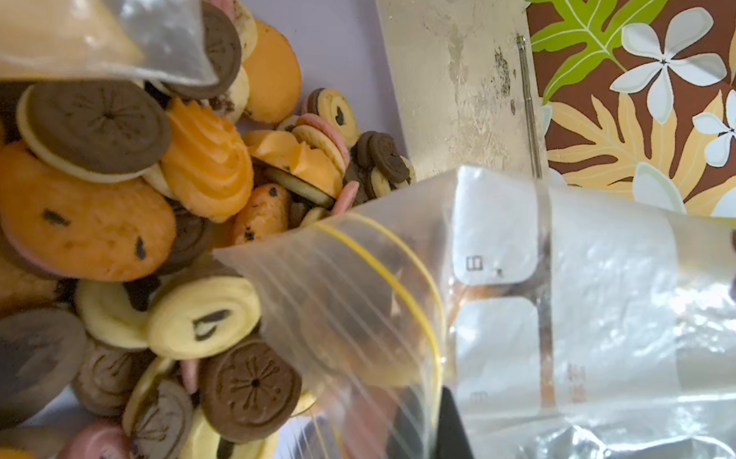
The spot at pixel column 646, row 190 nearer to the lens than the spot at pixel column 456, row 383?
No
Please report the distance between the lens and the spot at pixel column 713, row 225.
10.1 centimetres
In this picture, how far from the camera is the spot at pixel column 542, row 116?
66.7 centimetres
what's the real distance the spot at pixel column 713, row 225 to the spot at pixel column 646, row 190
61.0 centimetres
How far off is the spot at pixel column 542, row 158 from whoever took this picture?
58.2 centimetres
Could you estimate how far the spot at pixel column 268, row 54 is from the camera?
18.9 centimetres
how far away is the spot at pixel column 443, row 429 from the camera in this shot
8.3 centimetres
